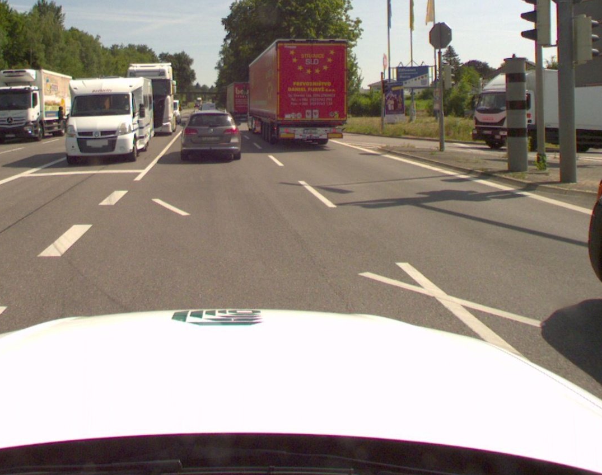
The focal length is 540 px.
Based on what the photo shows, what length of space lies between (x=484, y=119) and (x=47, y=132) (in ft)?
74.6

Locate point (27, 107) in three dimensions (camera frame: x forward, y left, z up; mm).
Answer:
(26145, 14364, 6402)

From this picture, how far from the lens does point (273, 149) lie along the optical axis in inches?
797

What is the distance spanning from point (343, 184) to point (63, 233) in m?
5.99

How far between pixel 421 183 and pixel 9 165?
1202 centimetres

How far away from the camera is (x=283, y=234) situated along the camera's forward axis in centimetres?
682

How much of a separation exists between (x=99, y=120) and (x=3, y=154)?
324 inches

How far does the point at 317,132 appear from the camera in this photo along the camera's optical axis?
19.7 meters

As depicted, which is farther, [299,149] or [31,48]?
[31,48]

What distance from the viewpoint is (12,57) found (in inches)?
2505

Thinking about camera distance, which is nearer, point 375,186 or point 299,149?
point 375,186

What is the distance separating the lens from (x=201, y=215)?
777 cm

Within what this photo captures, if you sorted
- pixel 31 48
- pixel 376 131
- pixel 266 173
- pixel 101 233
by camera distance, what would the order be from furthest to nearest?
pixel 31 48 → pixel 376 131 → pixel 266 173 → pixel 101 233

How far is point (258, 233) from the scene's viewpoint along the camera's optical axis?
6.76 meters

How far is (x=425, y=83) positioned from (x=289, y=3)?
19.8 m

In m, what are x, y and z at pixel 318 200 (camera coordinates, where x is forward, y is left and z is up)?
(9.29, -0.26, 0.61)

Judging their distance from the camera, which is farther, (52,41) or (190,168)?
(52,41)

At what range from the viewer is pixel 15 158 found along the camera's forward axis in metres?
18.1

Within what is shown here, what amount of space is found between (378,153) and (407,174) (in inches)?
246

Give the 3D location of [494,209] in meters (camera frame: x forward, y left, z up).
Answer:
(8.91, -2.84, 0.48)

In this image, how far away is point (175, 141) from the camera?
79.7ft

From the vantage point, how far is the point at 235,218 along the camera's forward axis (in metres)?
7.61

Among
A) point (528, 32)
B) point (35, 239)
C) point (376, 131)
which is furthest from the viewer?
point (376, 131)
